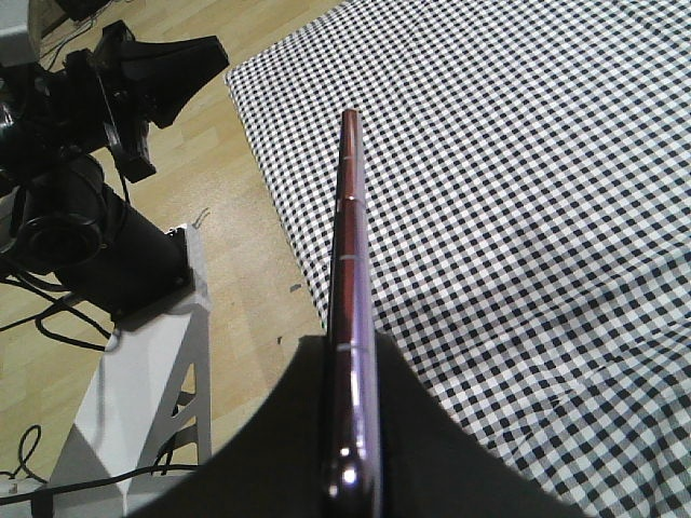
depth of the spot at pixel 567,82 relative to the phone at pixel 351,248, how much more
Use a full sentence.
The extra depth of the spot at pixel 567,82 over the phone at pixel 351,248 is 72 centimetres.
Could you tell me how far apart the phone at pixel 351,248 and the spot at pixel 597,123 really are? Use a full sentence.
The distance of the phone at pixel 351,248 from the spot at pixel 597,123 is about 77 centimetres.
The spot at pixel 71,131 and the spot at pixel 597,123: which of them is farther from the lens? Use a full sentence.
In terms of distance to the camera, between the spot at pixel 71,131 and the spot at pixel 597,123 the larger belongs to the spot at pixel 597,123.
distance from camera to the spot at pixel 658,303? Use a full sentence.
The spot at pixel 658,303 lies at roughly 62 centimetres from the camera.
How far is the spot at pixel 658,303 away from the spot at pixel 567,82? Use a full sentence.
Measured in 3D, the distance from the spot at pixel 658,303 to the spot at pixel 567,82 is 39 centimetres.
